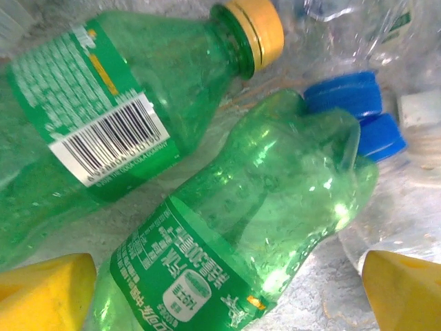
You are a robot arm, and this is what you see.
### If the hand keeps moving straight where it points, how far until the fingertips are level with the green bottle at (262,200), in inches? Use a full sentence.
The green bottle at (262,200) lies ahead of the gripper tips, along the gripper axis, by 0.2 inches.

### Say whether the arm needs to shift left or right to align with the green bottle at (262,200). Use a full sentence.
To bring the tool in line with the green bottle at (262,200), nudge it right.

